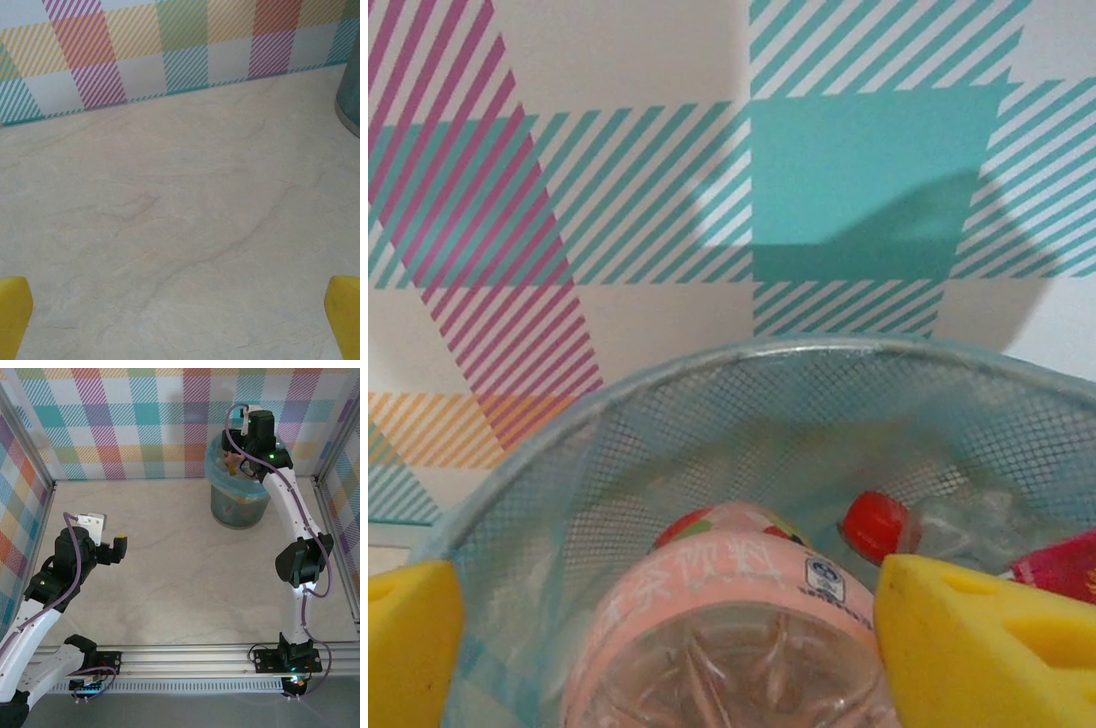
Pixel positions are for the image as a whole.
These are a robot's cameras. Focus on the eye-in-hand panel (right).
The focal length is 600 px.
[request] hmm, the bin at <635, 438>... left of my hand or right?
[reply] left
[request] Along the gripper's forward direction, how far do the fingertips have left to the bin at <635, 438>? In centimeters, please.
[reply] approx. 12.6 cm
